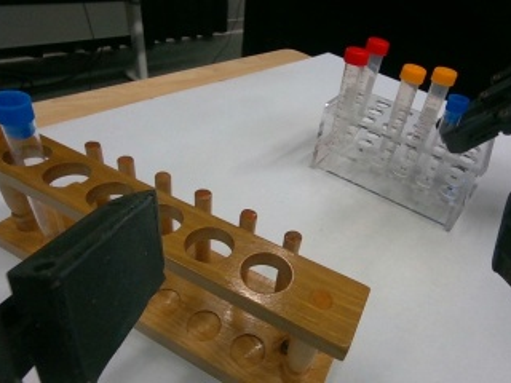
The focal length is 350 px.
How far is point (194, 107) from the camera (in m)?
0.44
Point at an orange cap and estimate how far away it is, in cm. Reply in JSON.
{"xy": [414, 74], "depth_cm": 30.7}
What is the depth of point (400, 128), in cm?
32.8
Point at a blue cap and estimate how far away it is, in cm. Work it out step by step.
Location: (10, 102)
Endpoints: (11, 91), (11, 136)
Apparent size = 136 - 91 = 45 px
Actual size ~ 2.2 cm
Depth = focal length * actual size / apparent size = 350 * 2.2 / 45 = 17.1 cm
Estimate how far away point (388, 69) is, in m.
1.15
